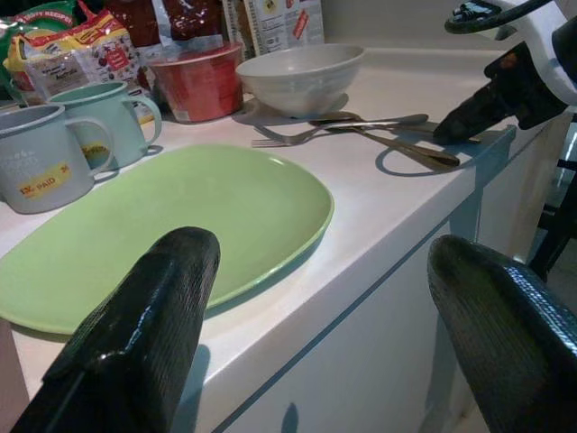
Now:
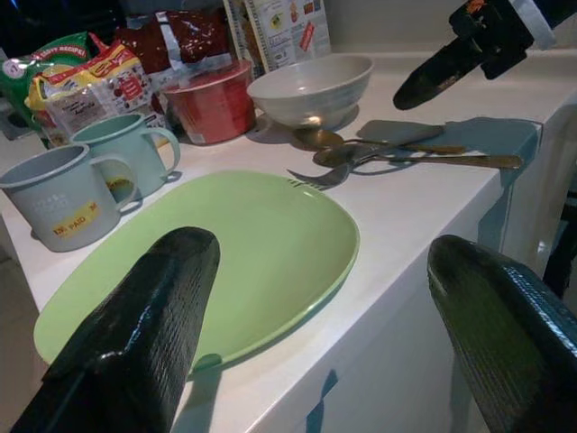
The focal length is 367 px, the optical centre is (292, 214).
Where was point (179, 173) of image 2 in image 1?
[160, 147]
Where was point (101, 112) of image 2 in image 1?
[84, 80]
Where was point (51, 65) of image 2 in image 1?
[35, 29]
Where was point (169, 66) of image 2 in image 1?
[158, 41]
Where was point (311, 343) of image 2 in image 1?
[275, 305]
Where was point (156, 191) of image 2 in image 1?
[134, 163]
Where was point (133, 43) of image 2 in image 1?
[123, 16]
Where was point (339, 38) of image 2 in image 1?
[332, 30]
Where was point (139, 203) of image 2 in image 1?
[115, 173]
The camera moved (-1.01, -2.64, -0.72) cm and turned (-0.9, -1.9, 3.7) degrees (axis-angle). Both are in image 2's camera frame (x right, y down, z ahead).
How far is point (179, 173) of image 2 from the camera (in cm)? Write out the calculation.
Same point in image 1: (160, 147)
Lens distortion: small
With the camera's turn undone = (160, 147) rotated by (0.9, 1.9, -3.7) degrees = (169, 150)
Parallax in y = 150 - 173 = -23 px
Pixels from centre = 150 - 214 = -64 px
Depth = (focal length * move down - pixels from centre * move ahead) / parallax = (367 * (-2.64) - (-64) * (-0.72)) / (-23) = (-968.88 - 46.08) / (-23) = -1014.96 / (-23) = 44.1 cm
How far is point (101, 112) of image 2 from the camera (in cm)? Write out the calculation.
Same point in image 1: (84, 80)
Lens distortion: small
With the camera's turn undone = (84, 80) rotated by (0.9, 1.9, -3.7) degrees = (90, 89)
Parallax in y = 89 - 112 = -23 px
Pixels from centre = 89 - 214 = -125 px
Depth = (focal length * move down - pixels from centre * move ahead) / parallax = (367 * (-2.64) - (-125) * (-0.72)) / (-23) = (-968.88 - 90) / (-23) = -1058.88 / (-23) = 46.0 cm
